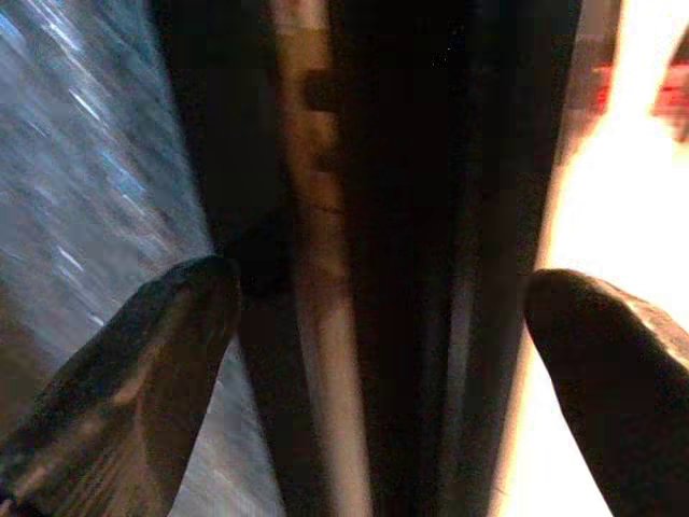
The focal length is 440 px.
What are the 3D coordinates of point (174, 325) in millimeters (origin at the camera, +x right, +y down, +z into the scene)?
(-26, 11, 66)

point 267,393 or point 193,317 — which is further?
point 267,393

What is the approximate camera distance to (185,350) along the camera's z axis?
0.226 ft

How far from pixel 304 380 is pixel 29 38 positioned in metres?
0.10

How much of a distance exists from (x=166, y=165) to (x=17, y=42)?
0.04 meters

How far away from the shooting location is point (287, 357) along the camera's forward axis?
108 mm

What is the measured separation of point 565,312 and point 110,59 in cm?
10.5

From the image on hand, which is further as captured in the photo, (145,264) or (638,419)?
(145,264)

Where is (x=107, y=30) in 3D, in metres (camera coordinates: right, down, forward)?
(-0.047, -0.044, 0.086)

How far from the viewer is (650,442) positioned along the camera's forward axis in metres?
0.06

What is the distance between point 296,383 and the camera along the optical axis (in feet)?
0.37

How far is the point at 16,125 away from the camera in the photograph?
0.10m

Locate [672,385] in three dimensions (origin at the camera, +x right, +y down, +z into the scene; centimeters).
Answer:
(4.7, 1.9, 6.2)

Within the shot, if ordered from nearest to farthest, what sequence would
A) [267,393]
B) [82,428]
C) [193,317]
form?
[82,428], [193,317], [267,393]

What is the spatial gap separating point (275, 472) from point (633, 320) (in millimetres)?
117

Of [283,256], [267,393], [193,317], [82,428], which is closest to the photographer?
[82,428]

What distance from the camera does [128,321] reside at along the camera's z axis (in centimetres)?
6.5

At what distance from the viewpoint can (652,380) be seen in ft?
0.21

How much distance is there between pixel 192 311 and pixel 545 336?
7.1 centimetres

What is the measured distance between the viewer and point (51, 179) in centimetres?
10.5

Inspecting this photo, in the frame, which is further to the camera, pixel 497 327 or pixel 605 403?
pixel 497 327

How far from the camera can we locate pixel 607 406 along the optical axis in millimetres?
73
